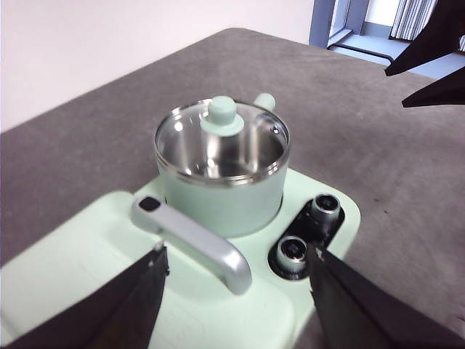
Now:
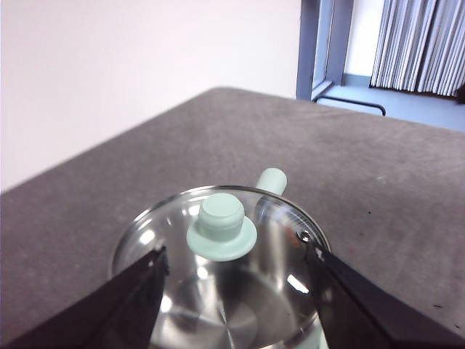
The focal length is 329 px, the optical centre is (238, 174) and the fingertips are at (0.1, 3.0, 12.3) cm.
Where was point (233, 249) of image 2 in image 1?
[228, 130]
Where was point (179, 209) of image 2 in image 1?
[197, 113]
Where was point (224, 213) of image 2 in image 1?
[223, 107]
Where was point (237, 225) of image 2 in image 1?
[231, 115]
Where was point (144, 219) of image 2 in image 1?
[177, 114]
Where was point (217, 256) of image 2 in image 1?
[218, 133]
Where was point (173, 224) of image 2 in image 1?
[193, 123]
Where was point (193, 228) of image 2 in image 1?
[205, 119]
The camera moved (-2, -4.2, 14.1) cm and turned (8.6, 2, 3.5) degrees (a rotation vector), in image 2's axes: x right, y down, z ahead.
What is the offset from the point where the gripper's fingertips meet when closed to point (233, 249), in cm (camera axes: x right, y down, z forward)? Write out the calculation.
In image 1: (228, 130)
Lens distortion: small
With the camera's turn undone = (228, 130) rotated by (-8.6, -2, -3.5) degrees = (215, 181)
Disparity in y = 181 - 249 = -68 px
Pixels from centre = 181 - 174 = 7 px
Depth = (focal length * move down - pixels from centre * move ahead) / disparity = (329 * (-4.2) - 7 * 14.1) / (-68) = (-1381.8 - 98.7) / (-68) = -1480.5 / (-68) = 21.8 cm
Right of the camera = (x - centre x) * depth / focal length = (233 - 238) * 21.8 / 329 = -0.3 cm
Down from the camera = (y - centre y) * depth / focal length = (249 - 174) * 21.8 / 329 = 5.0 cm
From the fingertips = (right, down, depth) - fingertips = (-0.3, 5.0, 21.8) - (0.1, 3.0, 12.3) = (-0.4, 2.0, 9.5) cm
Between the fingers? no
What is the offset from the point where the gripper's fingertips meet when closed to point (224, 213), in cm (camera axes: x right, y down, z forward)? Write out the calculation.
In image 1: (223, 107)
Lens distortion: small
With the camera's turn undone = (223, 107) rotated by (-8.6, -2, -3.5) degrees = (209, 159)
Disparity in y = 159 - 213 = -54 px
Pixels from centre = 159 - 174 = -15 px
Depth = (focal length * move down - pixels from centre * move ahead) / disparity = (329 * (-4.2) - (-15) * 14.1) / (-54) = (-1381.8 - (-211.5)) / (-54) = -1170.3 / (-54) = 21.7 cm
Right of the camera = (x - centre x) * depth / focal length = (224 - 238) * 21.7 / 329 = -0.9 cm
Down from the camera = (y - centre y) * depth / focal length = (213 - 174) * 21.7 / 329 = 2.6 cm
From the fingertips = (right, down, depth) - fingertips = (-0.9, 2.6, 21.7) - (0.1, 3.0, 12.3) = (-1.0, -0.4, 9.4) cm
Between the fingers? no
